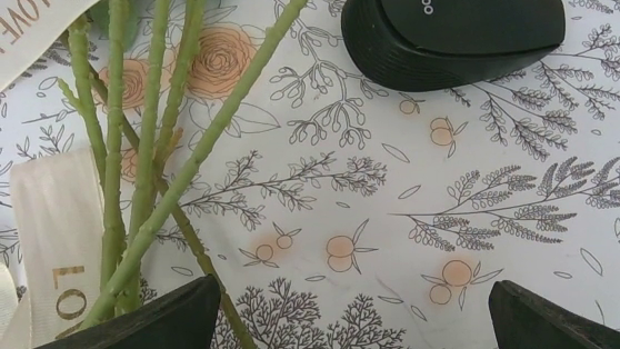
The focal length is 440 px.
Q: To make space for a caption beside the black mouse, away from the flowers at (146, 169), should the image be padded on the right or left edge?
A: Right.
Q: Tapping the flowers at (146, 169) on its left side as the camera sees it: will that move the flowers at (146, 169) away from the black mouse?
A: No.
